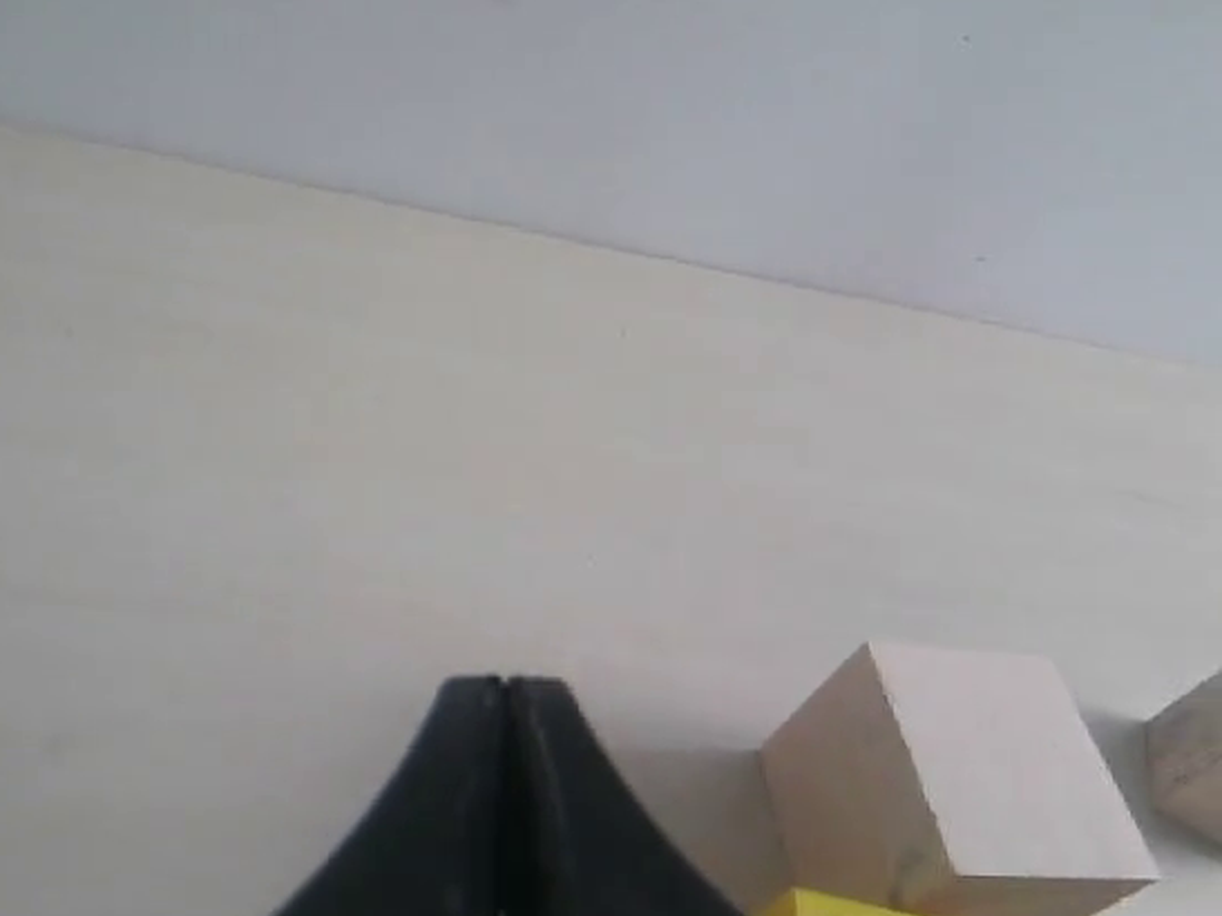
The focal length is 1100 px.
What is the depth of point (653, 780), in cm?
40.1
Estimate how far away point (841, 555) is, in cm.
51.6
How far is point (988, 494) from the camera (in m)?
0.585
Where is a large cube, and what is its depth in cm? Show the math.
Position in the image: (941, 783)
Edges: (795, 875), (1083, 726)
Size in the image = sqrt((1083 - 795)^2 + (875 - 726)^2) = 324 px
Actual size: about 10.9 cm
Depth = focal length * actual size / size in the image = 1100 * 10.9 / 324 = 37.0 cm
